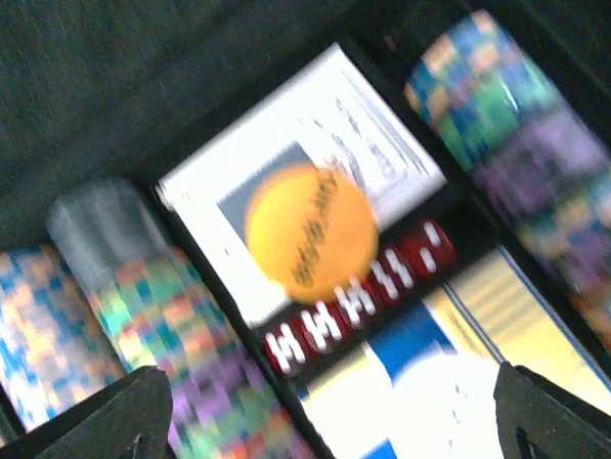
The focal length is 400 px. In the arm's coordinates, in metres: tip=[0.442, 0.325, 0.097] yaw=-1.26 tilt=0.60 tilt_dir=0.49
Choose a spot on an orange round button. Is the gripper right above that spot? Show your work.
Orange round button: at (310, 220)
Spot straight below the gripper: (347, 362)
Offset right in the image ≈ -0.014 m
Offset up in the image ≈ 0.050 m
Image right, in the arm's axes = (cos(yaw), sin(yaw)) = (cos(-1.26), sin(-1.26)) = (0.306, -0.952)
Image up, in the arm's axes = (-sin(yaw), cos(yaw)) = (0.952, 0.306)
Move = offset right × image right + offset up × image up = -0.014 × (0.306, -0.952) + 0.050 × (0.952, 0.306) = (0.043, 0.029) m
Target = tip + move = (0.442, 0.325) + (0.043, 0.029) = (0.485, 0.354) m
Length of the move = √(0.043² + 0.029²) = 0.052 m
Lined up (within 0.02 m)? 0.052 ≥ 0.02, so no
